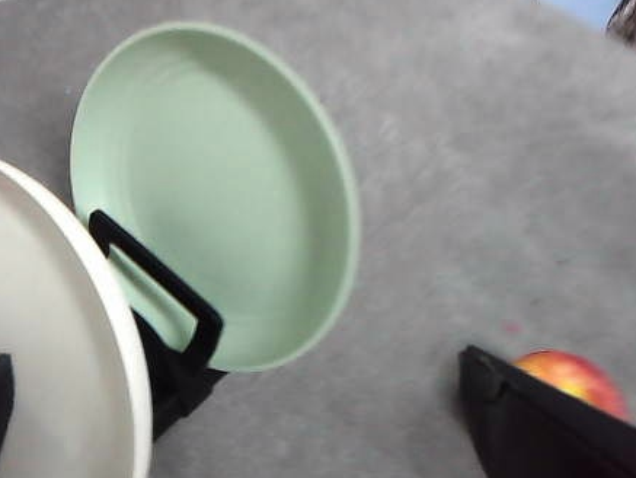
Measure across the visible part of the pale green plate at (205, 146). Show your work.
True span ~ 19.1 cm
Opposite edges: (109, 56), (338, 314)
Apparent span = sqrt((338 - 109)**2 + (314 - 56)**2) = 345 px
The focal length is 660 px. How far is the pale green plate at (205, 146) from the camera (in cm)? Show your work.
Depth = focal length * true span / apparent span = 660 * 19.1 / 345 = 36.5 cm
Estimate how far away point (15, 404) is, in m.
0.306
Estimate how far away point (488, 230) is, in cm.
53.7
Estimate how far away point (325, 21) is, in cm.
68.1
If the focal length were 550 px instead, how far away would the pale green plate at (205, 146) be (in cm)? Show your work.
Depth = focal length * true span / apparent span = 550 * 19.1 / 345 = 30.4 cm
